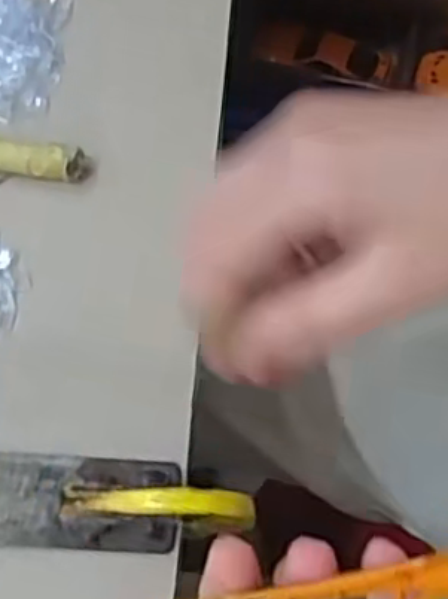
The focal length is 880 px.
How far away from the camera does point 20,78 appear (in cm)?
35.3

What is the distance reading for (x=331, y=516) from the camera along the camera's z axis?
48.3cm

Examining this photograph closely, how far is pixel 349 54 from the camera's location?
76.3 cm

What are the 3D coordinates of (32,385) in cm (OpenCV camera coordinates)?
(-6.5, 2.9, 30.2)

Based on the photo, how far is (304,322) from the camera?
0.255 meters

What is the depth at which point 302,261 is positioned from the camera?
0.854 ft

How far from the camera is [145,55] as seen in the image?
35.6 cm

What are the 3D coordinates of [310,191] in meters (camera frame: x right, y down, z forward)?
(0.025, -0.031, 0.248)

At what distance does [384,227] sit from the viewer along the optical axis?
247mm

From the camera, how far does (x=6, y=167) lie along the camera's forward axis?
1.097ft

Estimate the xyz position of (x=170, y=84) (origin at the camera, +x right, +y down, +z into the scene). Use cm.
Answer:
(-2.1, -8.5, 34.7)

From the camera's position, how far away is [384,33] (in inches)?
31.48
